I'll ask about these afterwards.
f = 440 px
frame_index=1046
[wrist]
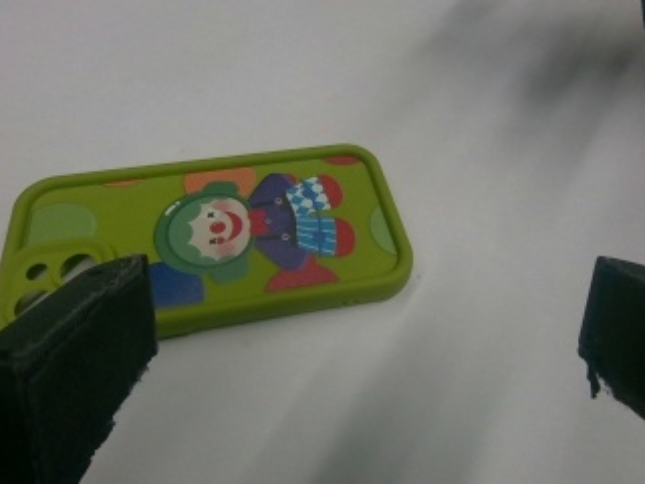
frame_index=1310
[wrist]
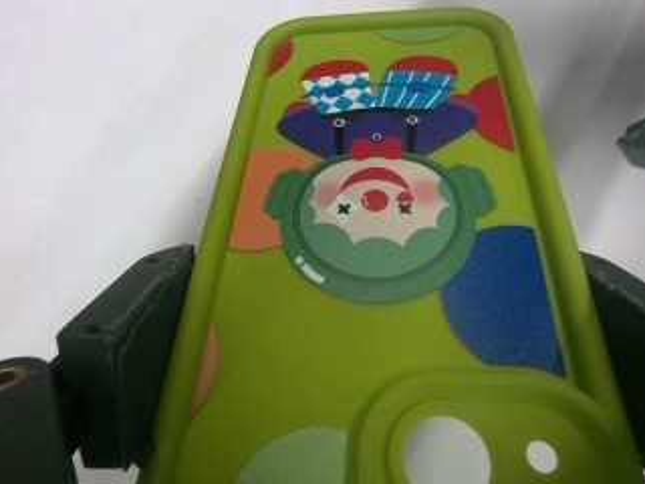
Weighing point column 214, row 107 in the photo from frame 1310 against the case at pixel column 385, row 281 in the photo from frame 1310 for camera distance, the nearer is the case at pixel column 385, row 281 in the photo from frame 1310.
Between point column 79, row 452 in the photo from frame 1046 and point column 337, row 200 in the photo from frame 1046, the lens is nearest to point column 79, row 452 in the photo from frame 1046.
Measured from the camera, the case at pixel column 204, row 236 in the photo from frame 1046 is 17 centimeters away.
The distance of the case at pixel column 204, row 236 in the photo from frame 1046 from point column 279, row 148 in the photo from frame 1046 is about 7 centimeters.
